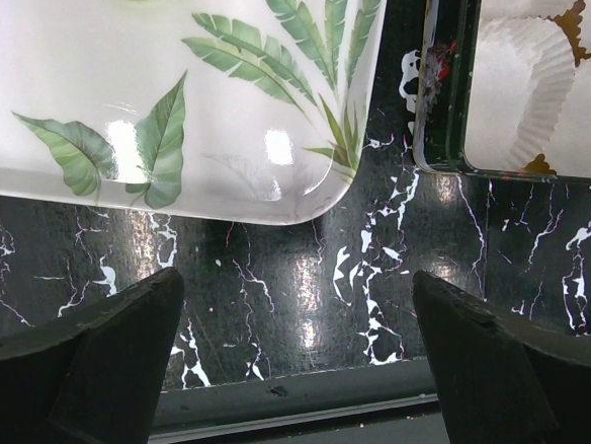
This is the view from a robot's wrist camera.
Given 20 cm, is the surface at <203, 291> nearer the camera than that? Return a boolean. False
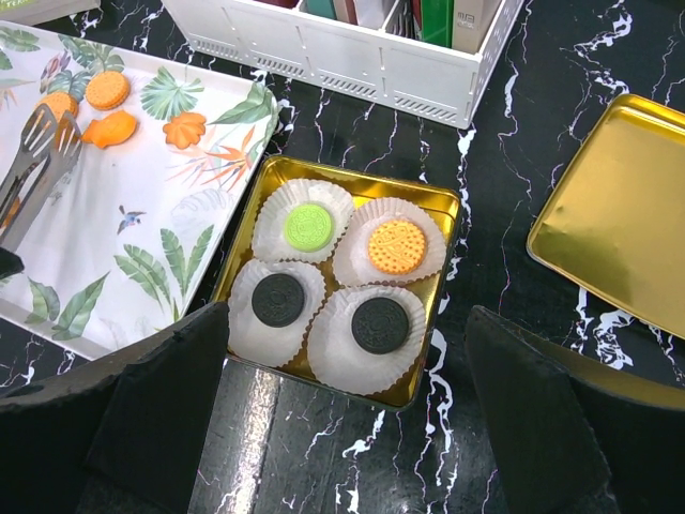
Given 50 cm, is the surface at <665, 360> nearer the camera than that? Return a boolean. True
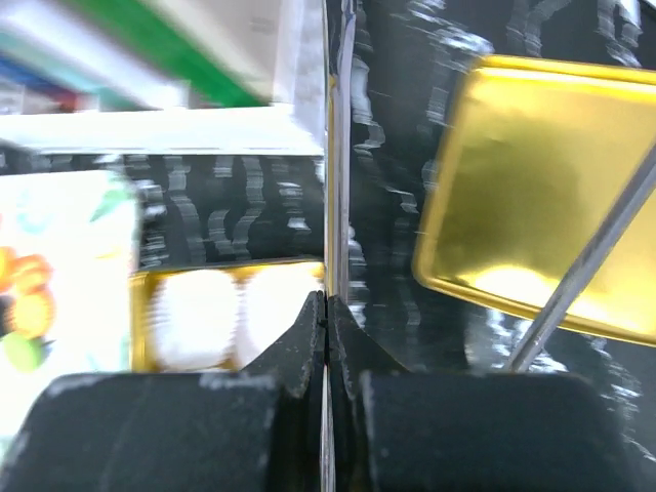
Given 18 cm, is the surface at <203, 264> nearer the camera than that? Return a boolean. False
